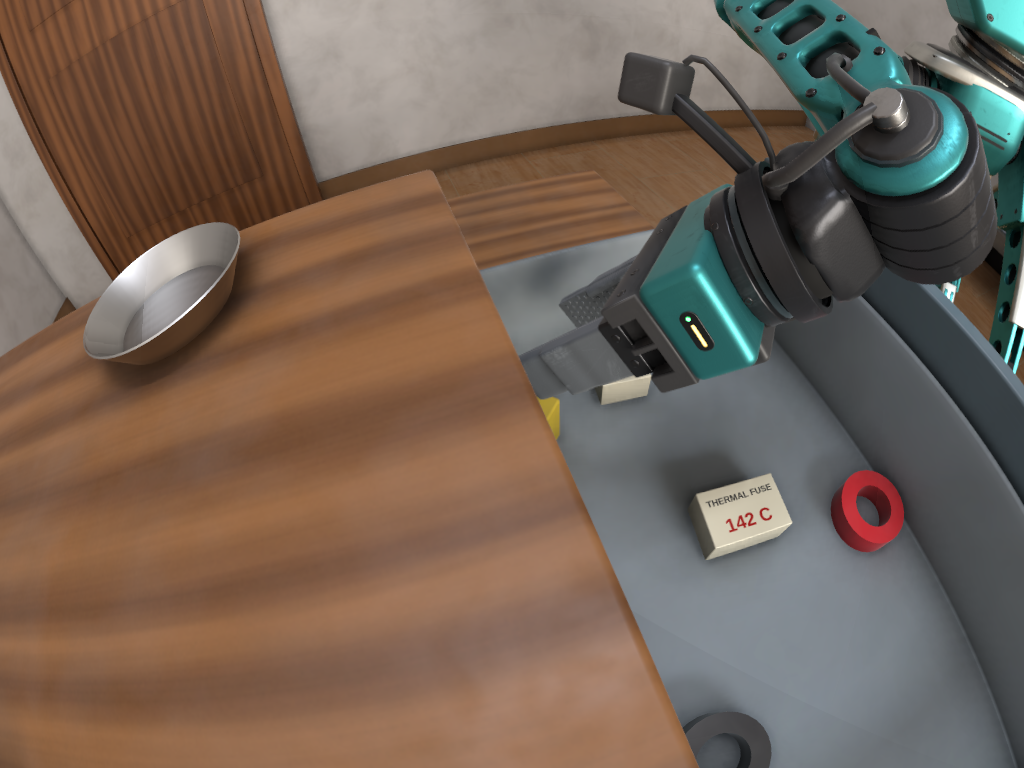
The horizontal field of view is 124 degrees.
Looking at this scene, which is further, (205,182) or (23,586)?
(205,182)

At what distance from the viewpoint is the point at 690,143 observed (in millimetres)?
1670

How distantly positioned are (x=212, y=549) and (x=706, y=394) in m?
0.354

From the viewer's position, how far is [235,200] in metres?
1.398

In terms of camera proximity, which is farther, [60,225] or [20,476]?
[60,225]

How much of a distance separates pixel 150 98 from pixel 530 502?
1728 mm

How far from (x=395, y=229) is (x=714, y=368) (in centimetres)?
17.4

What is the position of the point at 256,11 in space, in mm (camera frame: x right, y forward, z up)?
(-762, 952, 1111)

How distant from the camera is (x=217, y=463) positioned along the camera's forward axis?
6.06 inches

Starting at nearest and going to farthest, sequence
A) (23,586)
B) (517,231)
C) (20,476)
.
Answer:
1. (23,586)
2. (20,476)
3. (517,231)

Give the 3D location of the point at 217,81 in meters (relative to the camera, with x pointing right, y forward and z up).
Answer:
(-0.925, 1.067, 0.950)

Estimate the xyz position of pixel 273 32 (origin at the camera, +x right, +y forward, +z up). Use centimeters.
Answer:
(-74.1, 105.0, 109.2)

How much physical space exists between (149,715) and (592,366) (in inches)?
9.24

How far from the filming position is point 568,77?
1479mm

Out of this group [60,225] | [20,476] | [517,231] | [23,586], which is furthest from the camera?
[60,225]

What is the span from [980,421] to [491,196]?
77.5 cm

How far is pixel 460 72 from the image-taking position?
1.365 metres

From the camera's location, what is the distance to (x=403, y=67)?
4.242ft

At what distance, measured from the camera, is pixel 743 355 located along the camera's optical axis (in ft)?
0.547

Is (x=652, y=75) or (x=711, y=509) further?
(x=711, y=509)

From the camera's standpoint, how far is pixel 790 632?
0.790 ft

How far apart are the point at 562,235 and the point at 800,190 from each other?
586mm

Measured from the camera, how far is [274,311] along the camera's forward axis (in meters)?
0.206
